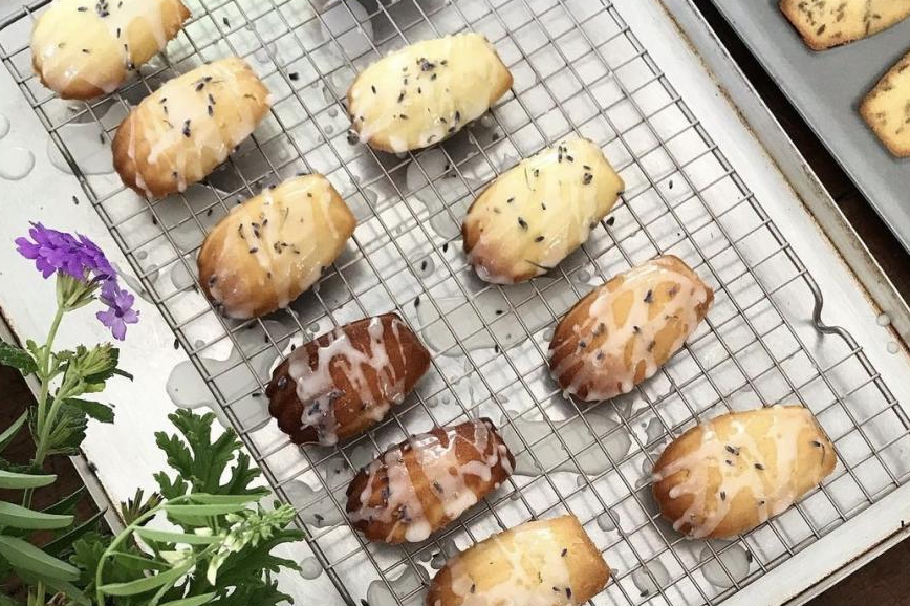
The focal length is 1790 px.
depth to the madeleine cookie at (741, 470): 77.5 cm
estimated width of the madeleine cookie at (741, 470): 5.1 cm
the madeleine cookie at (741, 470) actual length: 7.9 cm
